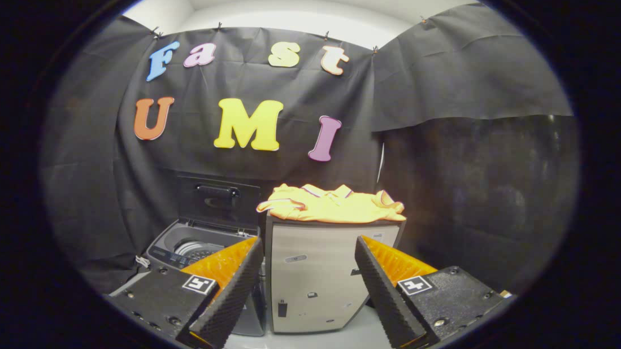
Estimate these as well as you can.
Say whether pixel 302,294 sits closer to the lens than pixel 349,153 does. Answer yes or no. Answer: Yes.
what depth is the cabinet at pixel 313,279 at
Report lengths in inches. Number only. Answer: 17.9
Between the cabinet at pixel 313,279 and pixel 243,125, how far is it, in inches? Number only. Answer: 34.9
